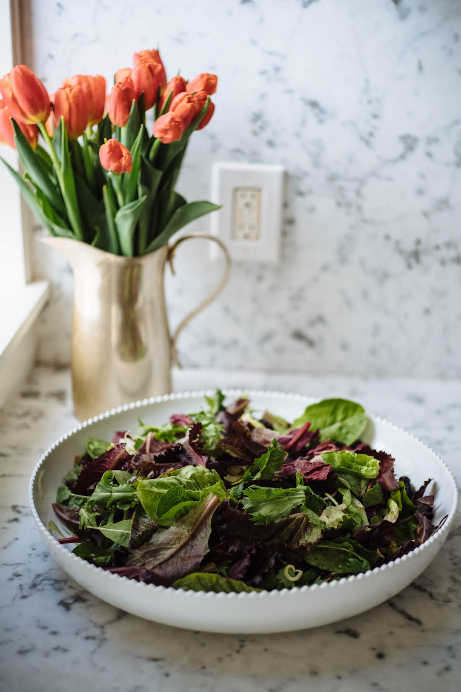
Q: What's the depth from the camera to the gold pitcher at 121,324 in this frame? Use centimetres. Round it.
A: 106 cm.
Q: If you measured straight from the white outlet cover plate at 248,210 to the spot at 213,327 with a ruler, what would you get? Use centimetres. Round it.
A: 16 cm.
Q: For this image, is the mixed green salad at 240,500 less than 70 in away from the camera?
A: Yes.
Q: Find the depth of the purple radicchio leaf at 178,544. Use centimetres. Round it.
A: 81 cm.
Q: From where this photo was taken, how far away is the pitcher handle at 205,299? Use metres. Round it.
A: 1.15 m.
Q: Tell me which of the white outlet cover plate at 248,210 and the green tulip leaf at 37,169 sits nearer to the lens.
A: The green tulip leaf.
